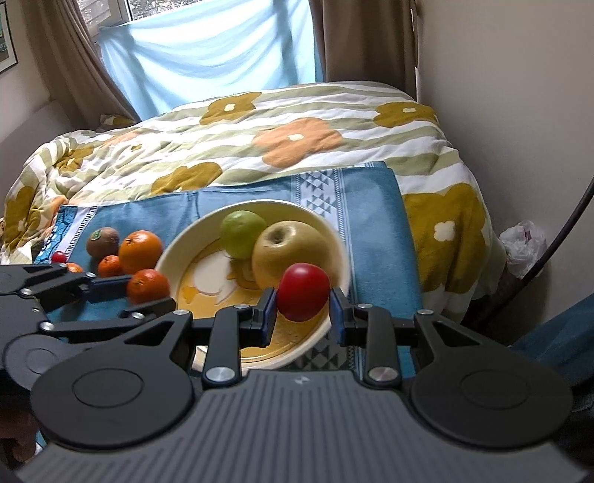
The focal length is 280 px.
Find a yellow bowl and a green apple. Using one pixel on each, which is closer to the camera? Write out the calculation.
Yellow bowl: at (196, 247), depth ≈ 31.4 cm
Green apple: at (242, 227), depth ≈ 27.7 cm
Compare the depths: 27.7 < 31.4
Closer to the camera: green apple
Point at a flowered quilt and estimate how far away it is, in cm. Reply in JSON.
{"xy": [250, 136], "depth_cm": 91.9}
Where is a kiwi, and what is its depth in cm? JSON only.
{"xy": [102, 243], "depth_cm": 32.7}
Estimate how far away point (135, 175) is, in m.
0.909
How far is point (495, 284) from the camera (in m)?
0.585
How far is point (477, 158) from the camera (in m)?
0.832
